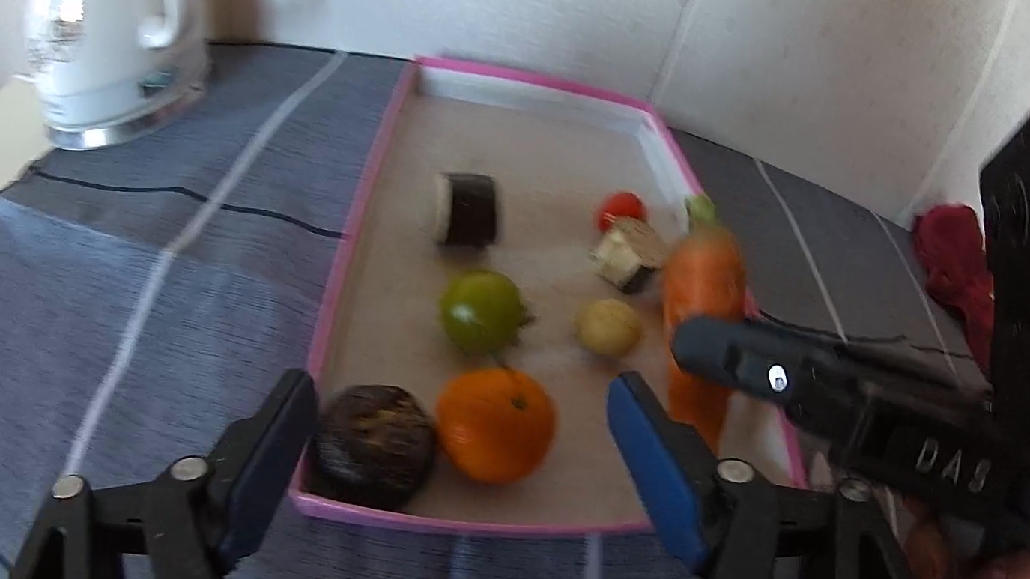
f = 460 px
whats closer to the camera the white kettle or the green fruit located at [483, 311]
the green fruit

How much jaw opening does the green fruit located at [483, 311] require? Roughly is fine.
0.03 metres

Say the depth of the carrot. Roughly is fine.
0.13 metres

